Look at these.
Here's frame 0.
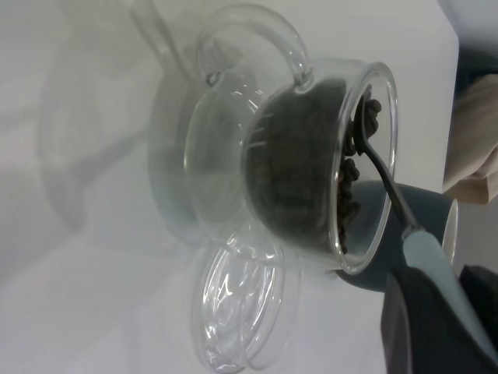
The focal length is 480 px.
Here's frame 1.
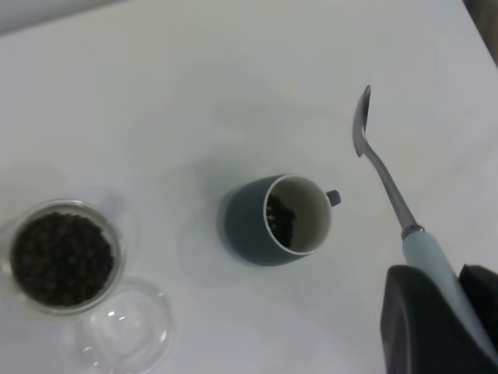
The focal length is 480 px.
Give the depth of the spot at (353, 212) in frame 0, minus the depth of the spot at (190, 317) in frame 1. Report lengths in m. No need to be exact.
-0.26m.
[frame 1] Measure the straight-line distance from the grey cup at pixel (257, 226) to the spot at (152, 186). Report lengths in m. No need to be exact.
0.12m.
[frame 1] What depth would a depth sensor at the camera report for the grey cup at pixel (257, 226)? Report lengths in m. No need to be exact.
0.45m.
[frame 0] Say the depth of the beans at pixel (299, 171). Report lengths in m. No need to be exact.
0.20m.
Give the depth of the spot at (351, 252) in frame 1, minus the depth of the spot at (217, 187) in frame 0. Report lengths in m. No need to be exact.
0.35m.
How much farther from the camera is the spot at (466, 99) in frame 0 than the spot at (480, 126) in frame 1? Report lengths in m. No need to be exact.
0.14m.
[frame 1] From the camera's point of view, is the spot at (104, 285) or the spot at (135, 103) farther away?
The spot at (135, 103).
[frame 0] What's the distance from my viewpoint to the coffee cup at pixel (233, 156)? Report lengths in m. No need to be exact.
0.26m.
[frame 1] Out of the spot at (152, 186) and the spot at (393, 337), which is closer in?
The spot at (393, 337).
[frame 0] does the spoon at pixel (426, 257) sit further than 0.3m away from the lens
Nope.
